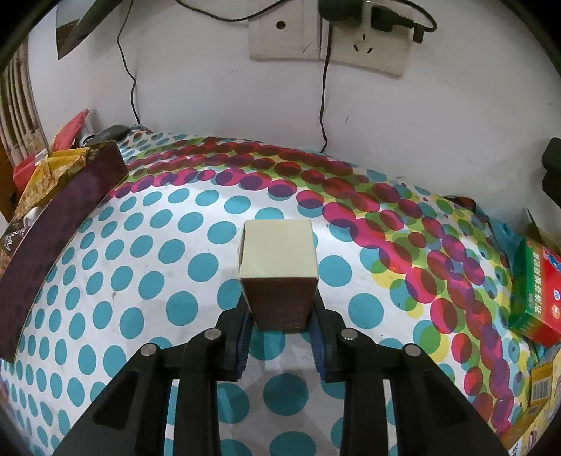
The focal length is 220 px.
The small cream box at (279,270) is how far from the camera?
Approximately 2.9 inches.
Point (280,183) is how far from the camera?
Approximately 8.3 inches.
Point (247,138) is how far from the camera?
Approximately 11.2 inches.
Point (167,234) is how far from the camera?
Approximately 6.7 inches.
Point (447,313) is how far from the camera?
Approximately 4.6 inches.
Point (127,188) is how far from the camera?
Approximately 8.8 inches.
